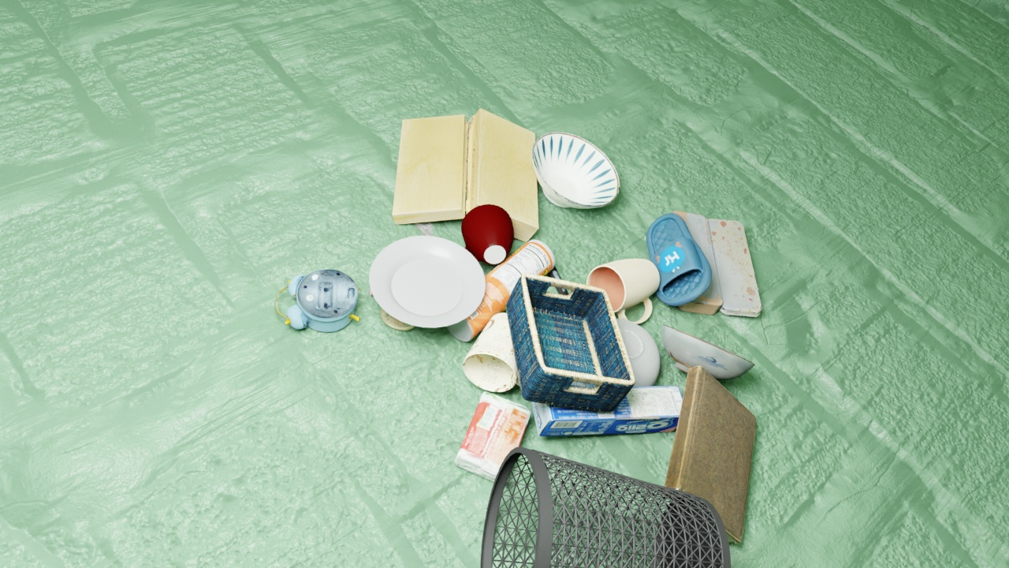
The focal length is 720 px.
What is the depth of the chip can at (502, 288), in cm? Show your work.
Edges: (450, 332), (548, 247)
True span across the line of sight: about 20.8 cm
Apparent span = sqrt((548 - 450)^2 + (332 - 247)^2) = 130 px
Distance = focal length * true span / apparent span = 720 * 20.8 / 130 = 115.2 cm
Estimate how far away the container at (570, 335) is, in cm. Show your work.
Edges: (570, 281), (570, 408)
True span across the line of sight: about 17.9 cm
Apparent span = 408 - 281 = 127 px
Distance = focal length * true span / apparent span = 720 * 17.9 / 127 = 101.5 cm
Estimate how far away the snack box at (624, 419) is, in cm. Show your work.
Edges: (533, 415), (681, 407)
True span across the line of sight: about 21.5 cm
Apparent span = sqrt((681 - 533)^2 + (415 - 407)^2) = 148 px
Distance = focal length * true span / apparent span = 720 * 21.5 / 148 = 104.6 cm
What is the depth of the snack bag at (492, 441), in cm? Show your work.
Edges: (509, 400), (478, 475)
True span across the line of sight: about 11.4 cm
Apparent span = sqrt((509 - 478)^2 + (475 - 400)^2) = 81 px
Distance = focal length * true span / apparent span = 720 * 11.4 / 81 = 101.3 cm
